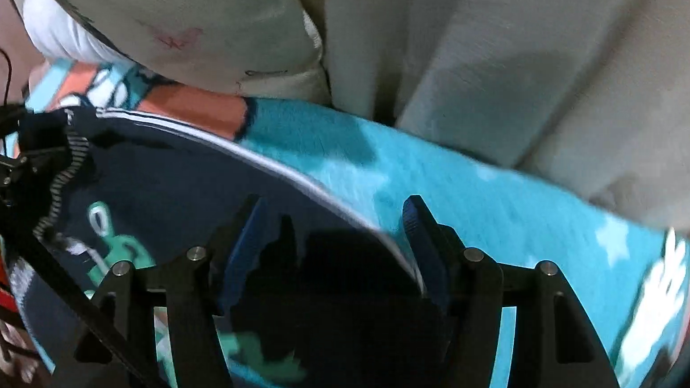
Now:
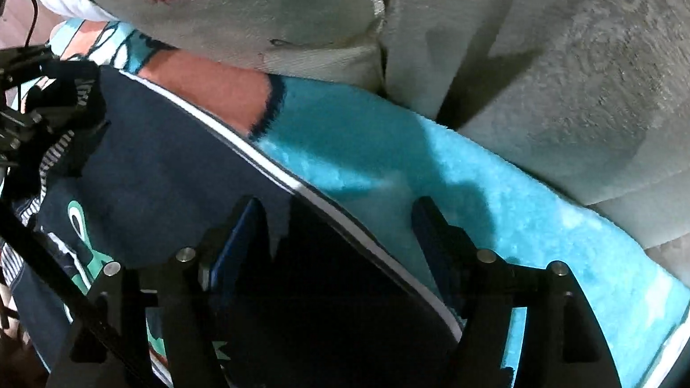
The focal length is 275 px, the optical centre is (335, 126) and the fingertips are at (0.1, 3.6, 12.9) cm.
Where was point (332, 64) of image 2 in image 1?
[289, 86]
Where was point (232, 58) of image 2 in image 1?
[218, 86]
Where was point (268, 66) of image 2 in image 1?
[243, 91]
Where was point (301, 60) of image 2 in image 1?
[267, 85]
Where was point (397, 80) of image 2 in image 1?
[339, 94]
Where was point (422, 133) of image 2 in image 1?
[374, 134]
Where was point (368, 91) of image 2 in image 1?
[320, 104]
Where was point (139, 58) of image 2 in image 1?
[137, 92]
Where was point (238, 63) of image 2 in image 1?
[222, 90]
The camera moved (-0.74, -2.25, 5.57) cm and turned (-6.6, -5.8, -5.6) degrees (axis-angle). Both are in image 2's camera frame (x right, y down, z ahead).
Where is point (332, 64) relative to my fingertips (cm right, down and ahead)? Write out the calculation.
Same point in image 1: (289, 86)
Lens distortion: too large to triangulate
Estimated depth ≈ 14.0 cm
Right of the camera = (x − centre x) × depth ÷ focal length = (332 − 335) × 14.0 ÷ 275 = -0.2 cm
Down from the camera = (y − centre y) × depth ÷ focal length = (64 − 126) × 14.0 ÷ 275 = -3.2 cm
Offset = (right, down, depth) − fingertips = (-0.2, -3.2, 14.0) − (0.1, 3.6, 12.9) = (-0.3, -6.8, 1.1) cm
Between the fingers? no
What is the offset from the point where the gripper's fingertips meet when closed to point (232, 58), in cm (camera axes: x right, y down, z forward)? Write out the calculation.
Same point in image 1: (218, 86)
Lens distortion: too large to triangulate
Estimated depth ≈ 13.6 cm
Right of the camera ≈ -5.5 cm
Down from the camera ≈ -3.7 cm
Offset = (right, down, depth) − fingertips = (-5.5, -3.7, 13.6) − (0.1, 3.6, 12.9) = (-5.6, -7.3, 0.7) cm
Between the fingers? no
